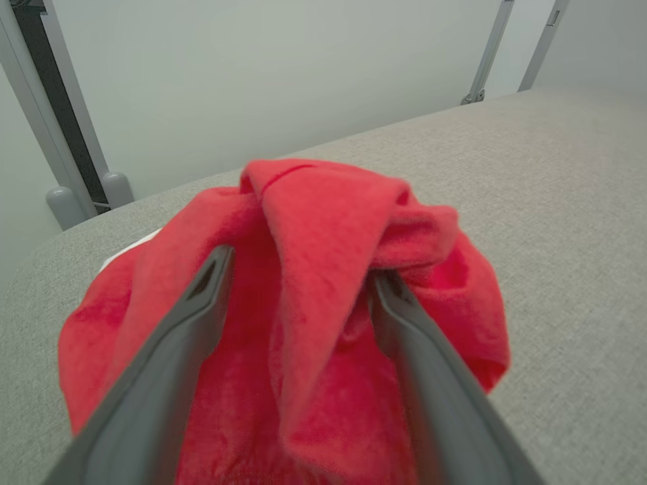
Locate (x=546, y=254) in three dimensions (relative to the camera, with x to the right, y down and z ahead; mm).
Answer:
(161, 9, 244)

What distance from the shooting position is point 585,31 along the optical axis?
844 millimetres

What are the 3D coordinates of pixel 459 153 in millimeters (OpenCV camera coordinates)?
(146, -96, 362)

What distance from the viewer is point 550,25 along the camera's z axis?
2.975ft

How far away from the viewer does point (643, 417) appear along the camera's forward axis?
163mm

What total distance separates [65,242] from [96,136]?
292mm

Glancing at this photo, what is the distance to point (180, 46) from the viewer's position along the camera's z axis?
0.470 meters

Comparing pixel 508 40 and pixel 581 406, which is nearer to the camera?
pixel 581 406

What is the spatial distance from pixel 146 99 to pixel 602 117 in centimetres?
68.6

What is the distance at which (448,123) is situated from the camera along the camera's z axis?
448 millimetres

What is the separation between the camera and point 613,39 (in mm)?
795

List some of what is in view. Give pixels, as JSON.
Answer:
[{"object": "red garment", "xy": [331, 222]}]

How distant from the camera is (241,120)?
60.9cm

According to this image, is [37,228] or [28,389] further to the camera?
[37,228]

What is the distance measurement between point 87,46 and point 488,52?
41.93 inches

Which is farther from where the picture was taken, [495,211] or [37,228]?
[37,228]

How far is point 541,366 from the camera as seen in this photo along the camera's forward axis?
0.179 m

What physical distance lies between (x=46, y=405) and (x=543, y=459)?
24.3cm
